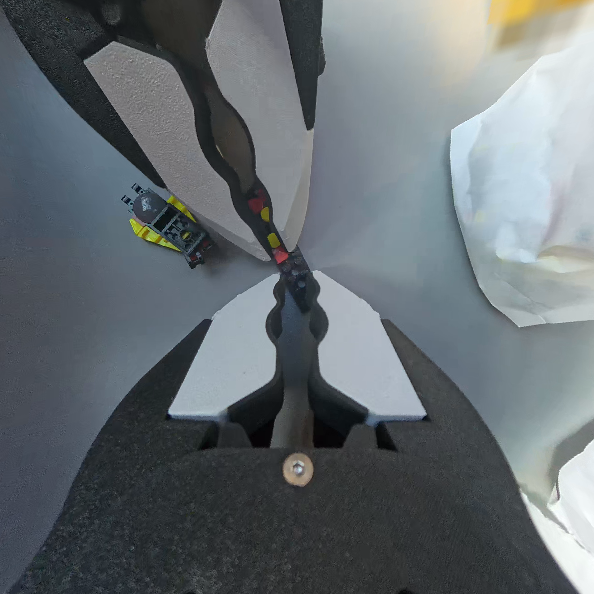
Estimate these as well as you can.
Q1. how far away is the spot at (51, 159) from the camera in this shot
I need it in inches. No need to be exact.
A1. 6

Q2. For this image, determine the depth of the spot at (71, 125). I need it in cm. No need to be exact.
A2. 14

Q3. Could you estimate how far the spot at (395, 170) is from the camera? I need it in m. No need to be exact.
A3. 0.16

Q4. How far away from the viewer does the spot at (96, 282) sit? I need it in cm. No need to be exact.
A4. 14

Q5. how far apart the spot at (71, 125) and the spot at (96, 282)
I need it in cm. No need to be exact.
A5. 9

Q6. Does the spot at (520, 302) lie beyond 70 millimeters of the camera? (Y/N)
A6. Y

